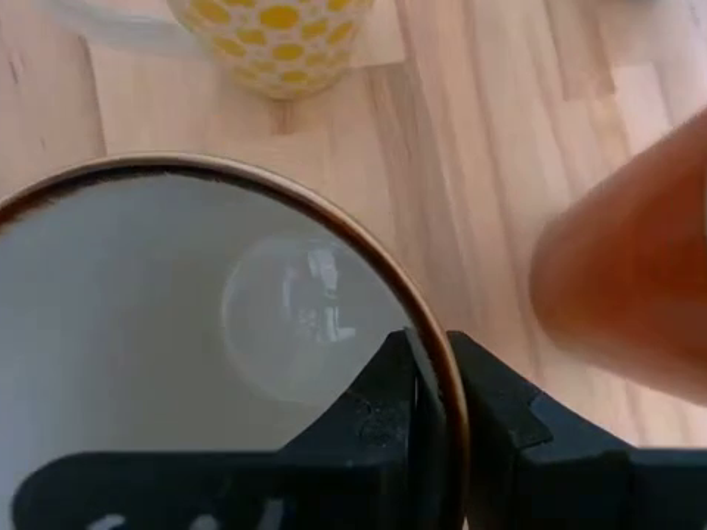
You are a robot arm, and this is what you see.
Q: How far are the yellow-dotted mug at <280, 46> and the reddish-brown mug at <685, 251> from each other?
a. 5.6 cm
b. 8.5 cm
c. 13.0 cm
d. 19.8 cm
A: c. 13.0 cm
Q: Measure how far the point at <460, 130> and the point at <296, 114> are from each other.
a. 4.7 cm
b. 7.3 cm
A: b. 7.3 cm
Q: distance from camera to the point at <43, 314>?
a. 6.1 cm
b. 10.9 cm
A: b. 10.9 cm
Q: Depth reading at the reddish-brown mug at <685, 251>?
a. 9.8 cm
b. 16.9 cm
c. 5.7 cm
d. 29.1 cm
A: a. 9.8 cm
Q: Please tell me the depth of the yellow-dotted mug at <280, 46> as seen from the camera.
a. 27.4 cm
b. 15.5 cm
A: b. 15.5 cm
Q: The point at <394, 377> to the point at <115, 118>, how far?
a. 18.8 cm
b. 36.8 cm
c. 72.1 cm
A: a. 18.8 cm
